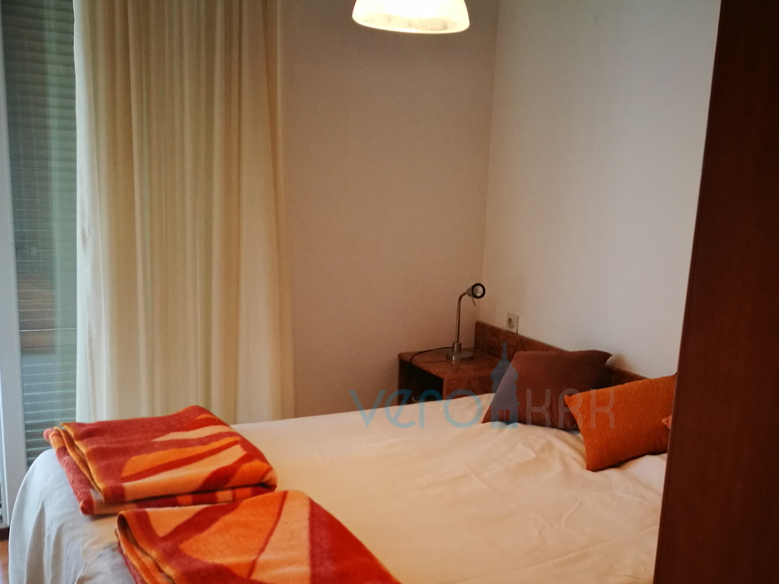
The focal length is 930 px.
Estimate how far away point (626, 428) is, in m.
3.08
